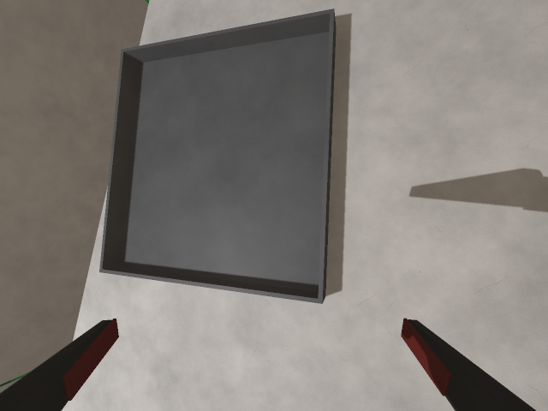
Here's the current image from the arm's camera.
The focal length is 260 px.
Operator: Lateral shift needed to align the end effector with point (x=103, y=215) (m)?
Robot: left by 0.236
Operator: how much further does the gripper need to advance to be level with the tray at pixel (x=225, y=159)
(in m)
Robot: 0.249
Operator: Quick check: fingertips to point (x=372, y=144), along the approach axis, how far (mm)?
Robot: 199
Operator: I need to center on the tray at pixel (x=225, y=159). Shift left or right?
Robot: left
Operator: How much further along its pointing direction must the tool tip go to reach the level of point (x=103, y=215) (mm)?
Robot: 292
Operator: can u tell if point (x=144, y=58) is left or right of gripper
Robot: left
